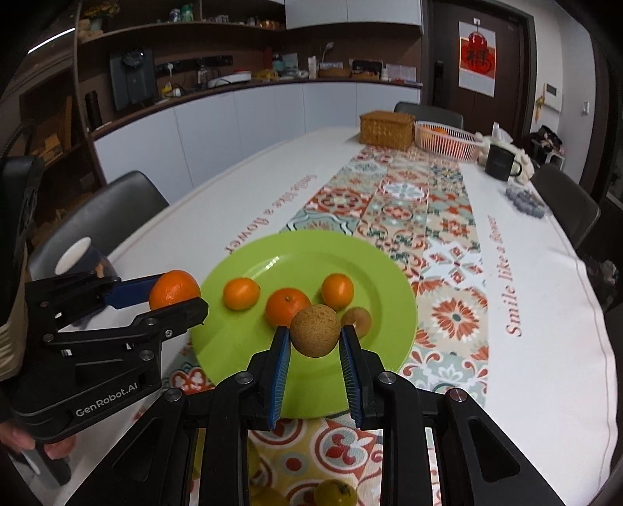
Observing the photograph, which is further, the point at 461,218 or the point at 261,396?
the point at 461,218

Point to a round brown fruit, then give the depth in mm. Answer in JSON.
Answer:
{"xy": [314, 330], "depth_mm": 108}

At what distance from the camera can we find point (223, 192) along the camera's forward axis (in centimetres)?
46.3

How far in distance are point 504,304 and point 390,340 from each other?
170 mm

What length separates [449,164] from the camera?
22.54 inches

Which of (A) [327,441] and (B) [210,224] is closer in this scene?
(A) [327,441]

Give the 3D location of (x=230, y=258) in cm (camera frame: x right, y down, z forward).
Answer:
(-9.9, -1.1, 27.1)

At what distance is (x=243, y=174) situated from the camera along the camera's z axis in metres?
0.53

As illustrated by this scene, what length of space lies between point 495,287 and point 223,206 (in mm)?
456

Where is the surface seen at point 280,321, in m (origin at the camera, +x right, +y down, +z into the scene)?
(-0.029, 0.045, 0.199)

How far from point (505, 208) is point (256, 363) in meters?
0.56

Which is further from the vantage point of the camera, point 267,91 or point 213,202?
point 267,91

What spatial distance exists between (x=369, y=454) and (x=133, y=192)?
1.979 ft

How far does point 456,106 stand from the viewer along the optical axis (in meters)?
1.43

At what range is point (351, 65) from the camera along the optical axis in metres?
1.40

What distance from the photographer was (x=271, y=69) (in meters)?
1.50

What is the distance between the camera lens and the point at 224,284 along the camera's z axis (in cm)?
24.7

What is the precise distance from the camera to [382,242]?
313mm
